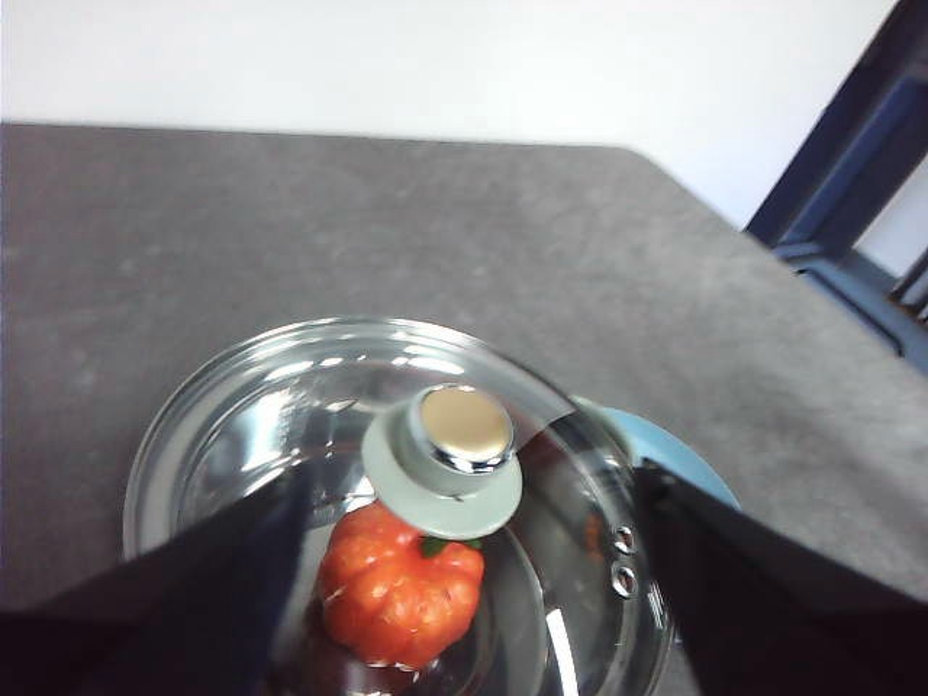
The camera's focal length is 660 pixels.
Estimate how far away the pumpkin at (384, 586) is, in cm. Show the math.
Real span: about 7.5 cm
Endpoints: (325, 558), (467, 627)
Span in pixels = sqrt((467 - 325)^2 + (627 - 558)^2) = 158 px
Distance = focal length * real span / span in pixels = 660 * 7.5 / 158 = 31.3 cm
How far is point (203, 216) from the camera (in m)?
0.62
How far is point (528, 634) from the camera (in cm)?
36.8
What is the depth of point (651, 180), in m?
1.10
